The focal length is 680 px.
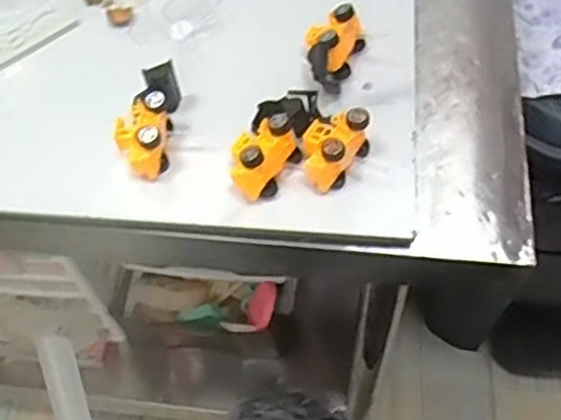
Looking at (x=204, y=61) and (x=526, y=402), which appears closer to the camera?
(x=204, y=61)

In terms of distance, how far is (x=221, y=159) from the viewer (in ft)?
1.581

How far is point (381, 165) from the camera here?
459 mm

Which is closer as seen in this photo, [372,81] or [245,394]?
[372,81]

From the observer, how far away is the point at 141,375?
3.619 feet

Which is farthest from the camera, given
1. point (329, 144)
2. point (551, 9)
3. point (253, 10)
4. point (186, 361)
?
point (186, 361)

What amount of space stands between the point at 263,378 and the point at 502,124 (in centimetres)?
62.9

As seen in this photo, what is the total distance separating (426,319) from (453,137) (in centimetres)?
74.3

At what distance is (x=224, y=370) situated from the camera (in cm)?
100.3

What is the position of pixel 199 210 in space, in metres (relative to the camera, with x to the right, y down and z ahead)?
(-0.057, 0.000, 0.477)

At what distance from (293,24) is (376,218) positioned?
18.8 cm

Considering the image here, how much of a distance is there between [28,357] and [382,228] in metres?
0.749

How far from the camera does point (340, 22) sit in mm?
501

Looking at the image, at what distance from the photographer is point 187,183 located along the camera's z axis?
1.566 feet

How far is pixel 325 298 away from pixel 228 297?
6.76 inches

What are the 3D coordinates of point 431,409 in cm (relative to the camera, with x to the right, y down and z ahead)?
(26.0, 34.5, 117.2)

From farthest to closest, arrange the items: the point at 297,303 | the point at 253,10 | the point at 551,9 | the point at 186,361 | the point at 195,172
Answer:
the point at 297,303
the point at 186,361
the point at 551,9
the point at 253,10
the point at 195,172

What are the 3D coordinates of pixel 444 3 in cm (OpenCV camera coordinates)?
(13.4, -17.0, 55.9)

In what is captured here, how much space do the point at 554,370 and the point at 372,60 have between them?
0.843 metres

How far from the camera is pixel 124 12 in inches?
21.73

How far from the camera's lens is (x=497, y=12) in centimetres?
56.1

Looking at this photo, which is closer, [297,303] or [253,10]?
[253,10]

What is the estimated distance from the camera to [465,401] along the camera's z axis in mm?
1171
